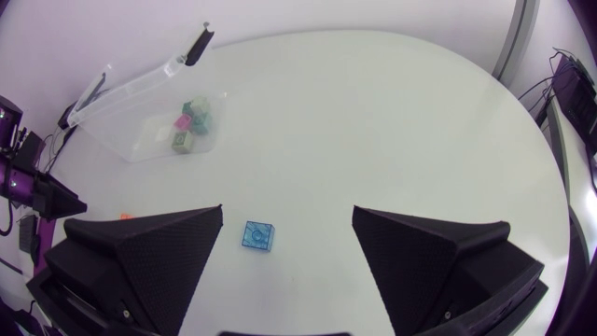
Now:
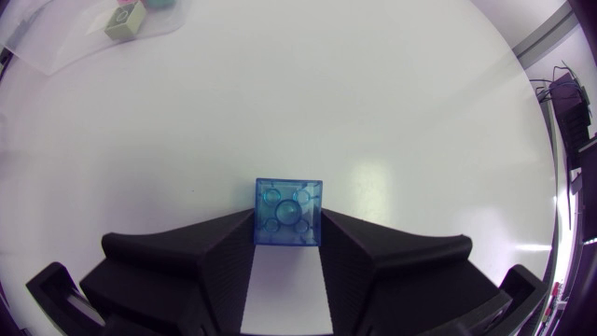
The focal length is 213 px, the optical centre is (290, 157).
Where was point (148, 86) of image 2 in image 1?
[201, 181]
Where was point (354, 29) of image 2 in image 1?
[305, 137]
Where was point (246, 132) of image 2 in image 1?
[245, 203]
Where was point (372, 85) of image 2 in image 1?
[310, 172]
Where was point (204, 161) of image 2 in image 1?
[227, 216]
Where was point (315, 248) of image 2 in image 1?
[272, 254]
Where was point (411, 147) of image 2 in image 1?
[332, 204]
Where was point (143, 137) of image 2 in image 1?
[199, 205]
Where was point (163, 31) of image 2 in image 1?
[205, 150]
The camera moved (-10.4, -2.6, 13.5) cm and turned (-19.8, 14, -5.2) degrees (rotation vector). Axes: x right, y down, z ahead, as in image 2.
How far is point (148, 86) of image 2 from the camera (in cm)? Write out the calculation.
Match in image 1: (201, 181)
Lens distortion: too large to triangulate
Estimated depth ≈ 12.8 cm
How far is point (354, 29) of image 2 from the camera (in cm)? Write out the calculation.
Match in image 1: (305, 137)
Lens distortion: too large to triangulate
Estimated depth ≈ 16.2 cm
